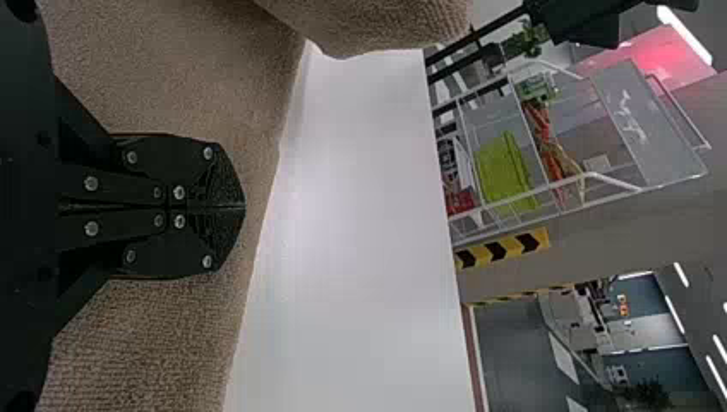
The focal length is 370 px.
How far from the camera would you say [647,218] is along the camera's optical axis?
1961 millimetres

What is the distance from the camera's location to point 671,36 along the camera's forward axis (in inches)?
103.91

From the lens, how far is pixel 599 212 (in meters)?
2.015

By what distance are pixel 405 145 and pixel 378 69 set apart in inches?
4.93

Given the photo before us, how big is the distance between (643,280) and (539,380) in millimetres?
7164

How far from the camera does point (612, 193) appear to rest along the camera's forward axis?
6.292 ft

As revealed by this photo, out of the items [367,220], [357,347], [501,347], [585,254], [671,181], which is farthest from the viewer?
[501,347]

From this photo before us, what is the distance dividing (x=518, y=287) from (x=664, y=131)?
145.9 cm

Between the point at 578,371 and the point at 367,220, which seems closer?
the point at 367,220

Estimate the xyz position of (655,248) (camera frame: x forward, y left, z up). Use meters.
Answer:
(2.213, -1.721, -0.262)

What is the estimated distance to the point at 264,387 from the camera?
218 mm

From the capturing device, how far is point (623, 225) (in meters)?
2.016

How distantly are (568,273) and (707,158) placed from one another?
3.346 ft

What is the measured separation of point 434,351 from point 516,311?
15.898 feet

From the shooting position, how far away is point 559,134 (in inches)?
94.74

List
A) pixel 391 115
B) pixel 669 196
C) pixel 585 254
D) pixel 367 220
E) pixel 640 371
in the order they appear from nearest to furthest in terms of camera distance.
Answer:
pixel 367 220, pixel 391 115, pixel 669 196, pixel 585 254, pixel 640 371

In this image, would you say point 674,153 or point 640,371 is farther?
point 640,371

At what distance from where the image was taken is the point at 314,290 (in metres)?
0.284

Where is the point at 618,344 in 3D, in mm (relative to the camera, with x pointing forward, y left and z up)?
(9967, -6729, -3776)

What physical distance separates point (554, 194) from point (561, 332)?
6.512 meters

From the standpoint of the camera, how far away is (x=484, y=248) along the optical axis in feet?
7.485

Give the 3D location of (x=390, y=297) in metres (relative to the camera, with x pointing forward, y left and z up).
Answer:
(0.371, -0.021, -0.093)

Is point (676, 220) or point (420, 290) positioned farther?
point (676, 220)
